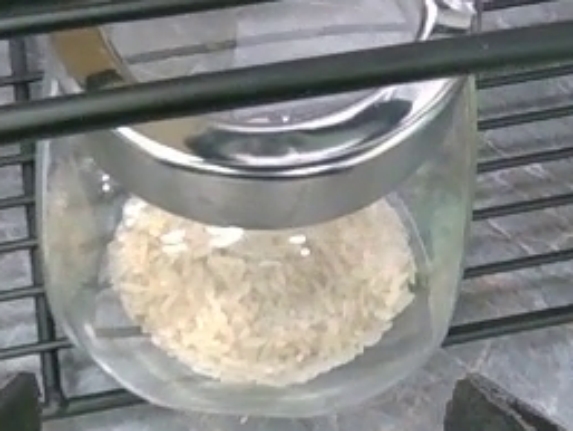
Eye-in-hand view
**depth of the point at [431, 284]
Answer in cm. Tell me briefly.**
In camera coordinates, the point at [431, 284] has a depth of 16.1 cm.

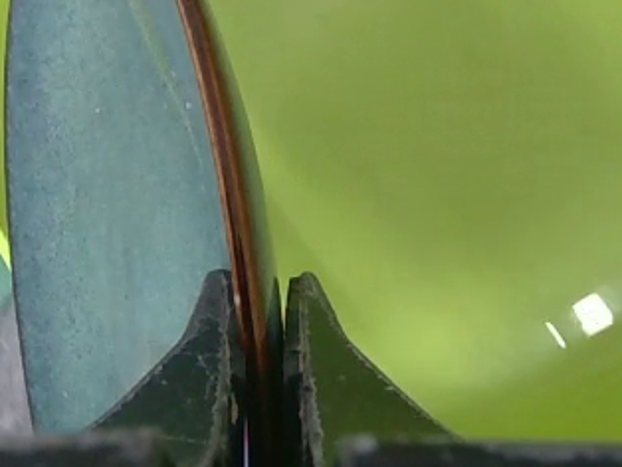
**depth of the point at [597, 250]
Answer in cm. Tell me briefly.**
In camera coordinates, the point at [597, 250] has a depth of 25.5 cm.

